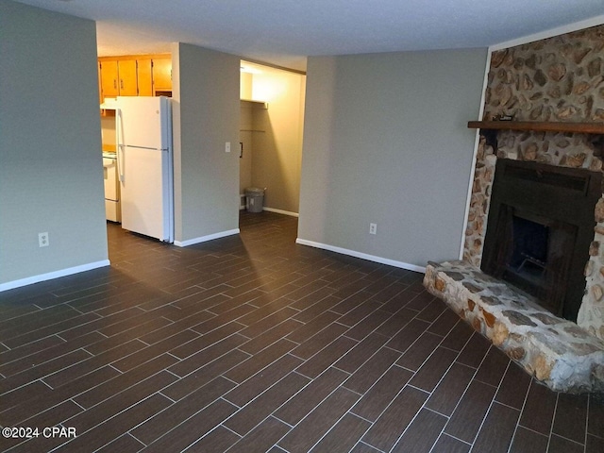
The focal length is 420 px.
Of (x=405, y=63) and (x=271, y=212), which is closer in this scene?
(x=405, y=63)

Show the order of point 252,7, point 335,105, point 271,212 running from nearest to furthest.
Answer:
point 252,7
point 335,105
point 271,212

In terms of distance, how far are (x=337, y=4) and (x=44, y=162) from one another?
270 centimetres

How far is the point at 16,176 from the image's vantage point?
3.35 m

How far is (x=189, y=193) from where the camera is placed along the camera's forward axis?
4887 millimetres

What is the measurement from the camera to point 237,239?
213 inches

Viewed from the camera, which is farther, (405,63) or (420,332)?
(405,63)

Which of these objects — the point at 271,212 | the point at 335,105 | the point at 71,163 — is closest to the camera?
the point at 71,163

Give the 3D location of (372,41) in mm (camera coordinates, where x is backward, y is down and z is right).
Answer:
(-3861, -1712, 652)

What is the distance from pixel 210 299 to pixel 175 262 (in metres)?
1.07

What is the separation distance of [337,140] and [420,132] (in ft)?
3.19

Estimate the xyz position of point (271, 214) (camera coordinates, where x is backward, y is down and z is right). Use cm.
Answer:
(-702, -20, -52)

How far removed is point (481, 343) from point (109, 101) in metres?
5.39

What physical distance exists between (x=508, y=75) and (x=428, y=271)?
1.84 metres

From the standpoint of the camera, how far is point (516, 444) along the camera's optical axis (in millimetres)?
2000

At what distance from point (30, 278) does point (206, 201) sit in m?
2.07

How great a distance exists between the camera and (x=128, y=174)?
511 centimetres

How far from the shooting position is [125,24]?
3682 mm

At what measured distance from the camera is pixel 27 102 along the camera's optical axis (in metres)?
3.34

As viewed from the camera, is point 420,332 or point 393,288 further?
point 393,288

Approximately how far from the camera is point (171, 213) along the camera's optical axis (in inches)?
195

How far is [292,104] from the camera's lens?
668 cm

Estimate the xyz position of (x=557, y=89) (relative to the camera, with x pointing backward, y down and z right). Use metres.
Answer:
(-3.07, -1.01, 1.88)
